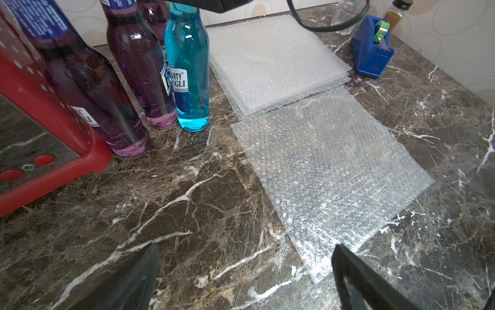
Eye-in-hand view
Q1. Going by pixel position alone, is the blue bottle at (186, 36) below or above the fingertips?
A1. Above

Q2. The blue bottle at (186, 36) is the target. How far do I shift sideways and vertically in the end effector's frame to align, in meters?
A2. Left: 0.060 m, up: 0.110 m

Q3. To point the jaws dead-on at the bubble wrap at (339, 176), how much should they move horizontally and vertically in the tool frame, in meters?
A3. Right: 0.166 m, down: 0.081 m

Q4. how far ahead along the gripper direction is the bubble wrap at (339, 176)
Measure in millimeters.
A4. Approximately 195 mm

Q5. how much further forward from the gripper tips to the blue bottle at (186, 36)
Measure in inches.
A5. Approximately 5.8 in

